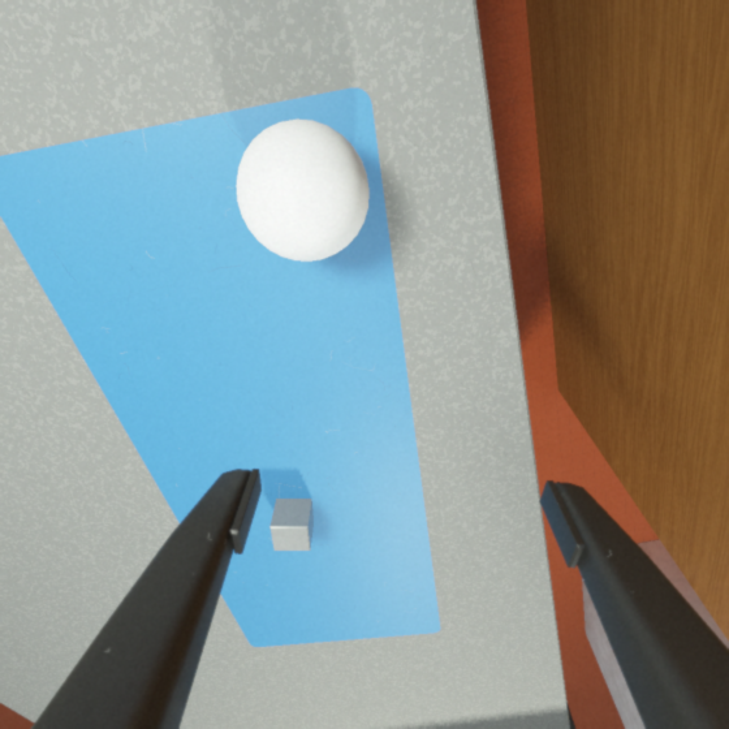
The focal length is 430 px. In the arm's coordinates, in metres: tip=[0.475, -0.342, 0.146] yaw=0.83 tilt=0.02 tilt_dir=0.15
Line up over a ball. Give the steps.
Ball: at (302, 190)
Spot straight below the gripper: (379, 249)
Offset right in the picture: about -0.038 m
Offset up in the picture: about 0.043 m
Picture right, in the arm's axes = (cos(yaw), sin(yaw)) = (cos(0.83), sin(0.83)) = (0.675, 0.738)
Picture up, in the arm's axes = (-sin(yaw), cos(yaw)) = (-0.738, 0.675)
Move = offset right * picture right + offset up * picture up = -0.038 * (0.675, 0.738) + 0.043 * (-0.738, 0.675) = (-0.057, 0.001) m
Goal = tip + move = (0.475, -0.342) + (-0.057, 0.001) = (0.418, -0.341) m
Length of the move = sqrt((-0.057)^2 + 0.001^2) = 0.057 m
Lined up before moving (within 0.02 m)? 0.057 >= 0.02, so no
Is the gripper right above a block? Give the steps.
Block: at (292, 525)
Spot straight below the gripper: (379, 249)
Offset right in the picture: about -0.061 m
Offset up in the picture: about -0.227 m
Picture right, in the arm's axes = (cos(yaw), sin(yaw)) = (cos(0.83), sin(0.83)) = (0.675, 0.738)
Picture up, in the arm's axes = (-sin(yaw), cos(yaw)) = (-0.738, 0.675)
Move = offset right * picture right + offset up * picture up = -0.061 * (0.675, 0.738) + (-0.227) * (-0.738, 0.675) = (0.126, -0.198) m
Goal = tip + move = (0.475, -0.342) + (0.126, -0.198) = (0.601, -0.540) m
Length of the move = sqrt(0.126^2 + (-0.198)^2) = 0.235 m
Lined up (within 0.02 m)? 0.235 >= 0.02, so no
